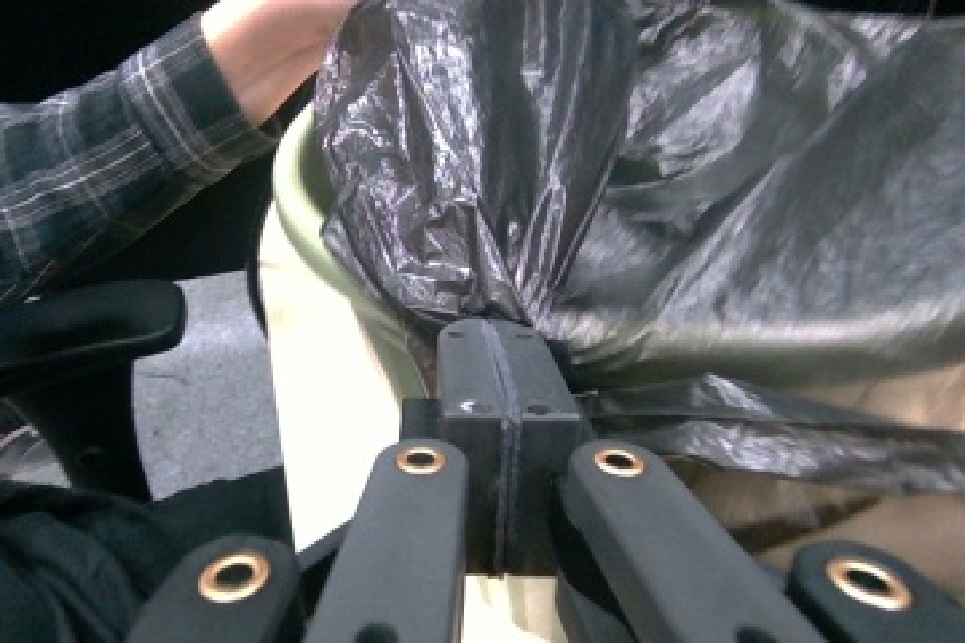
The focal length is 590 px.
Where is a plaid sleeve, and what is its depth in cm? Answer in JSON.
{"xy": [33, 188], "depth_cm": 32.2}
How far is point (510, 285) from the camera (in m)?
0.126
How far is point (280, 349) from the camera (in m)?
0.401
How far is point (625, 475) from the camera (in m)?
0.069
